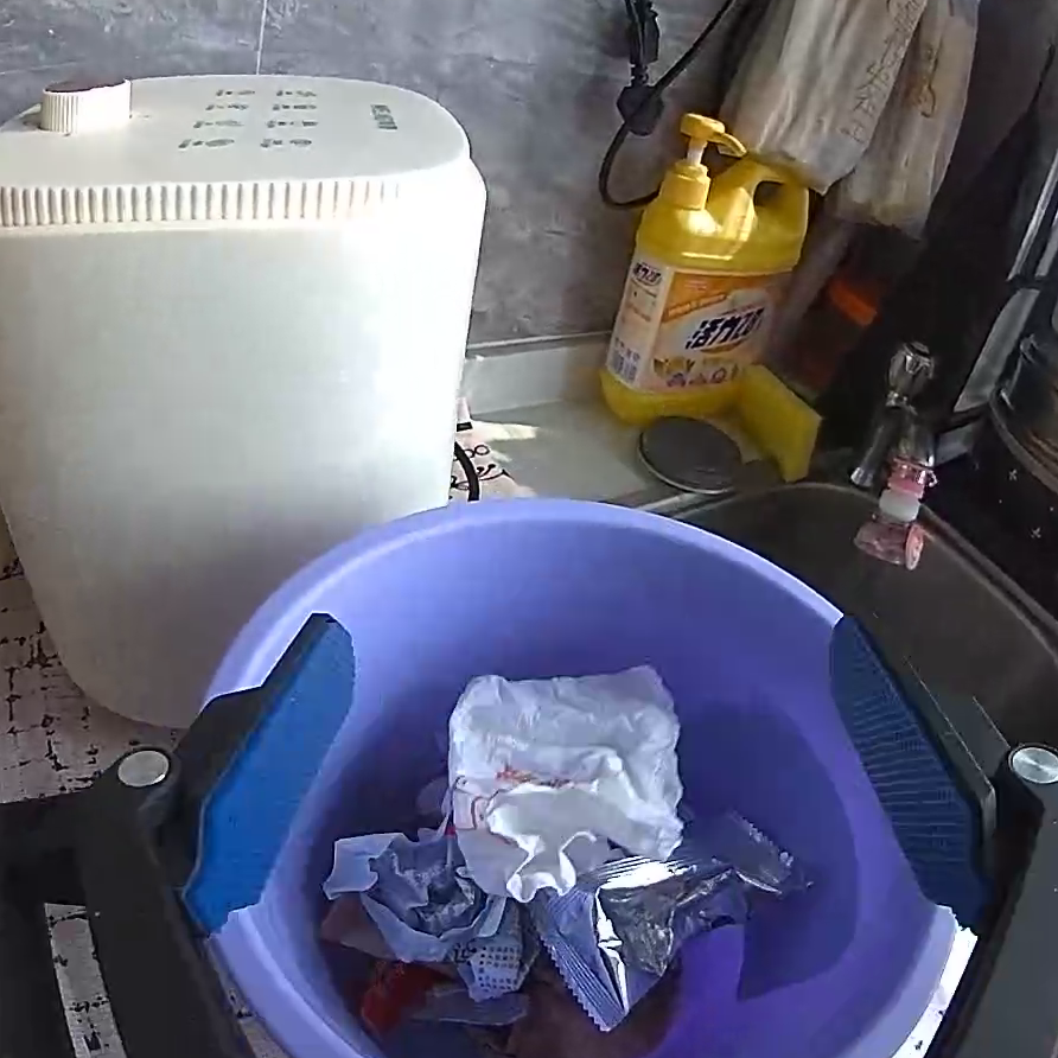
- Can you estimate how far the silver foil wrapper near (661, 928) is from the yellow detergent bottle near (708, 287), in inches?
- 16.7 in
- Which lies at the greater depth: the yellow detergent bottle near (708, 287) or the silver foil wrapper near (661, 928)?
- the yellow detergent bottle
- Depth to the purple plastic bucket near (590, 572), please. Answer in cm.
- 23.8 cm
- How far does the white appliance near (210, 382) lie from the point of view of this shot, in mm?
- 194 mm
